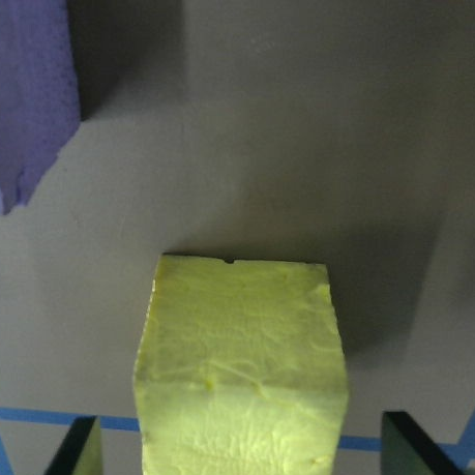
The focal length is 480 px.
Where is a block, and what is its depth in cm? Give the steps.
Position in the image: (239, 380)
Endpoints: (135, 376), (346, 376)
Size in the image = 346 - 135 = 211 px
True size ~ 5.9 cm
Distance from the camera = focal length * true size / size in the image = 480 * 5.9 / 211 = 13.4 cm
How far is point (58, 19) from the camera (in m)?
0.131
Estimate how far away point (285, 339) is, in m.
0.145
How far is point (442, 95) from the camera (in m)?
0.141
